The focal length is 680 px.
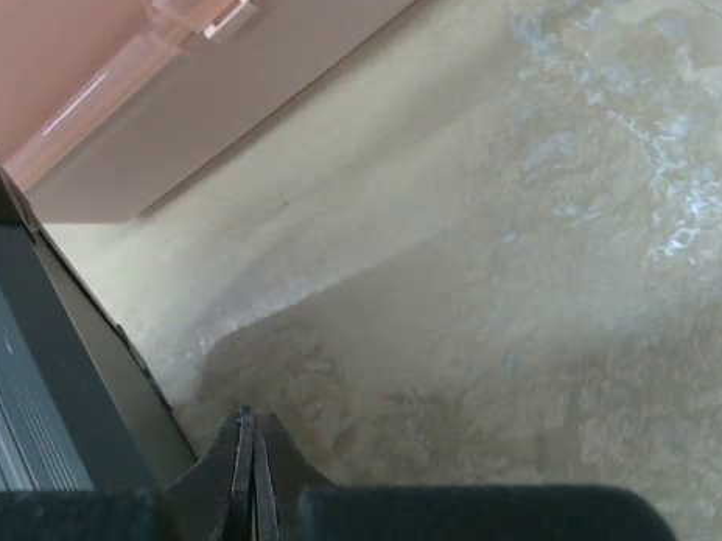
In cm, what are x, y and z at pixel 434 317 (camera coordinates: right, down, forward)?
(3.2, 2.1, 31.2)

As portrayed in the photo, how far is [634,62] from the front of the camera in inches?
10.98

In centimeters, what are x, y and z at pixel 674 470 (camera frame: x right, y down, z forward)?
(11.2, 7.2, 26.5)

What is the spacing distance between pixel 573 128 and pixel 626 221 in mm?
44

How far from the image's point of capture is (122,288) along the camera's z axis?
0.41m

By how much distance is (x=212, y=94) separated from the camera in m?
0.30

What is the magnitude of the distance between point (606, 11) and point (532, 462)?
0.606ft

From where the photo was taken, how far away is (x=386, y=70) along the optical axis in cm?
33.0

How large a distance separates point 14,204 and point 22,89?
0.11 m

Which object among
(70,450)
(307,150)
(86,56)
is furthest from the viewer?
(307,150)

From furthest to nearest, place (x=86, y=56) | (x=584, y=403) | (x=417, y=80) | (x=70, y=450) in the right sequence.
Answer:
(x=417, y=80)
(x=584, y=403)
(x=86, y=56)
(x=70, y=450)

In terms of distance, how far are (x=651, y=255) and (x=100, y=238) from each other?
31.9 cm

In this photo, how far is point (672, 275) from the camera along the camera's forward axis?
0.881 feet

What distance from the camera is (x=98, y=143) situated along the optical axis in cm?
29.2

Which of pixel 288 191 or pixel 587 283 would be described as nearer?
pixel 587 283

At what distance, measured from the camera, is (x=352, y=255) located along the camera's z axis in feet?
1.09

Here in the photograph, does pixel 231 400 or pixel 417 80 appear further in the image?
pixel 231 400

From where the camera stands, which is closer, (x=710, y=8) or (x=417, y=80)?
(x=710, y=8)

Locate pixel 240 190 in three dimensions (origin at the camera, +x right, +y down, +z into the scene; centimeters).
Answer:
(-6.8, -4.5, 37.0)

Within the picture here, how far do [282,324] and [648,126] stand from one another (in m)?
0.19

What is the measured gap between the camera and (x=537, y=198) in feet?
0.96

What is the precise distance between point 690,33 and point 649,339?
0.12 m

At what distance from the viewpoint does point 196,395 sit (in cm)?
37.7
